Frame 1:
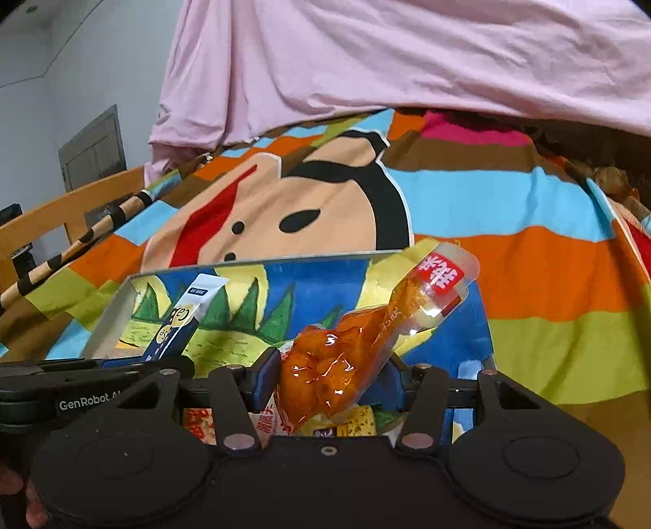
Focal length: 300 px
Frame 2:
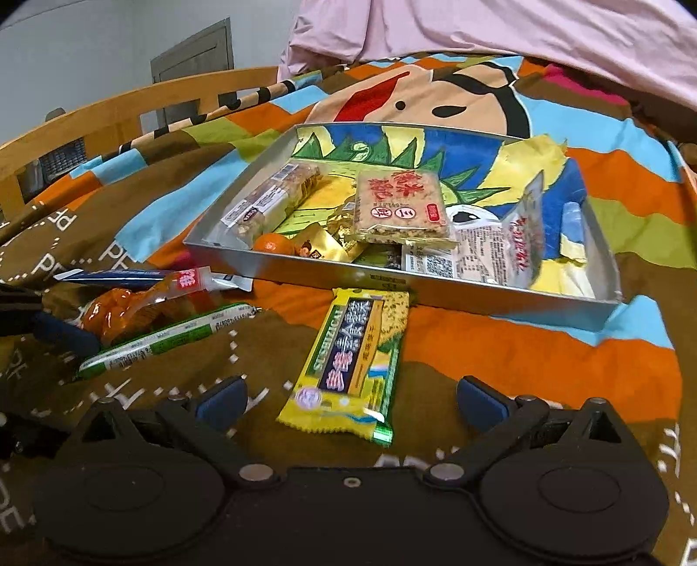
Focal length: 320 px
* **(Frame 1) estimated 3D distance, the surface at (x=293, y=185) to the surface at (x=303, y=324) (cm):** 16.4
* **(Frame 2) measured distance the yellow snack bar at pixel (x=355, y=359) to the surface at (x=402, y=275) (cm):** 6.5
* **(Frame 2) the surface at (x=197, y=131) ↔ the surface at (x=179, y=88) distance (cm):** 26.5
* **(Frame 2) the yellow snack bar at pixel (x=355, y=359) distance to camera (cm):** 17.6
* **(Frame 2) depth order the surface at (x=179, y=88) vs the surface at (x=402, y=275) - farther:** surface at (x=179, y=88)
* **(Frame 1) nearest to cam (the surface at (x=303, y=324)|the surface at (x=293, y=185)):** surface at (x=303, y=324)
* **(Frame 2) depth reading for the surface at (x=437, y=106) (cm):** 37.7
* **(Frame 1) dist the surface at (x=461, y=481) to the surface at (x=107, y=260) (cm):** 44.4
